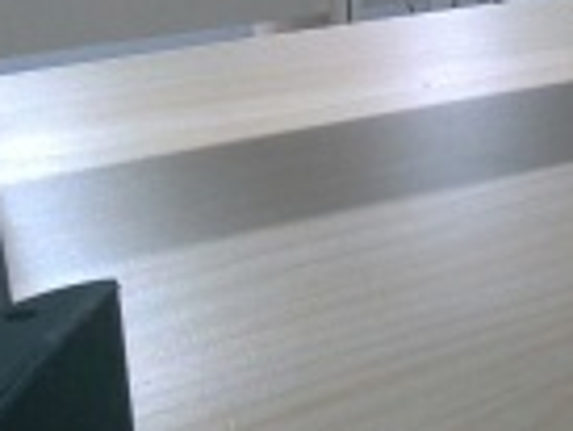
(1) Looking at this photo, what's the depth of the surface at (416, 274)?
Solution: Roughly 20.0 cm from the viewpoint.
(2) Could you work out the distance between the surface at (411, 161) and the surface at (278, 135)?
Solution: About 4.5 cm apart.
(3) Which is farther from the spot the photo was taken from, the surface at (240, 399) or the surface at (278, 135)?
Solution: Farther: the surface at (278, 135)
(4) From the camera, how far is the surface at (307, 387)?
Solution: The surface at (307, 387) sits about 16.8 cm away.
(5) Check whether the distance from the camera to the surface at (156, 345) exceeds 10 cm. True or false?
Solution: True.
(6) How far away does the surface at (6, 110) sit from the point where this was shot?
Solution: Looks like 31.5 cm.
